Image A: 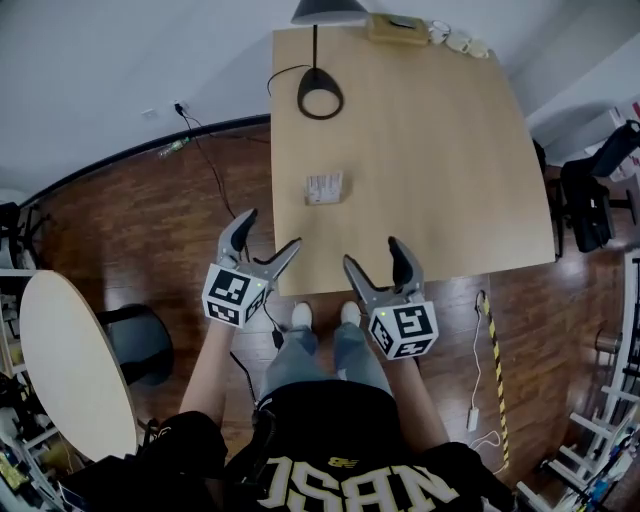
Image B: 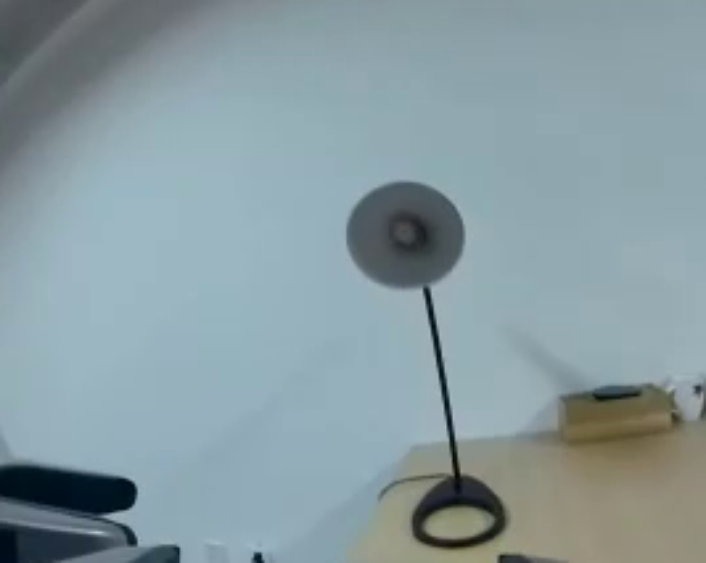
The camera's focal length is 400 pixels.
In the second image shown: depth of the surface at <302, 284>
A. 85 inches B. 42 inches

B

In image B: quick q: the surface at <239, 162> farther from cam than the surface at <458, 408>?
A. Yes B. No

A

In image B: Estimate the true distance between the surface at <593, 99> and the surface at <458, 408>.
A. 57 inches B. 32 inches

B

